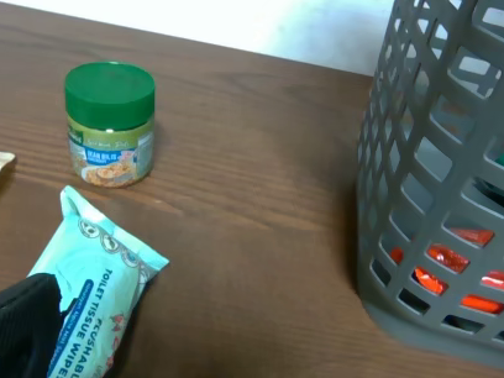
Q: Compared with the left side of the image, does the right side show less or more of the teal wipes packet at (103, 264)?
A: less
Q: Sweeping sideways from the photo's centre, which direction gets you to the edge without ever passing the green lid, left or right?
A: right
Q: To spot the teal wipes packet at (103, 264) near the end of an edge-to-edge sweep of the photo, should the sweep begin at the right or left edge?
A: right
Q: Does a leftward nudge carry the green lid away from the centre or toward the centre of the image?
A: away from the centre
